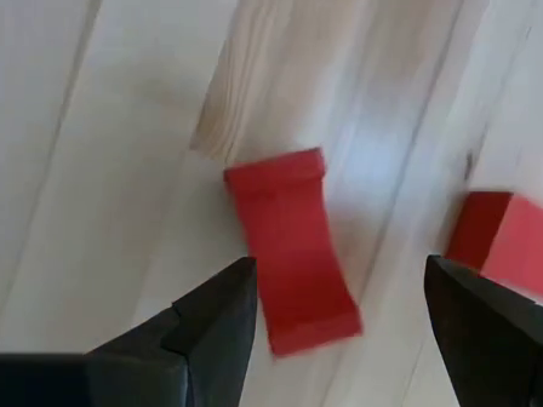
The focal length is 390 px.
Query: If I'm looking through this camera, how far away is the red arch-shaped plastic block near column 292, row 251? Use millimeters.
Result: It's 125 mm away.
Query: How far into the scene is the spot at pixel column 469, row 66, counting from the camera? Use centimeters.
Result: About 14.3 cm from the camera.
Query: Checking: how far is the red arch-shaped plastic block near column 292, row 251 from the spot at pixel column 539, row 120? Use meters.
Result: 0.110 m or so.
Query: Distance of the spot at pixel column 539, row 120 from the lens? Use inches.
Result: Its depth is about 5.7 in.
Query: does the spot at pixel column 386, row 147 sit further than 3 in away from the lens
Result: yes
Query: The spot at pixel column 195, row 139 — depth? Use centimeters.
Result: About 14.0 cm from the camera.
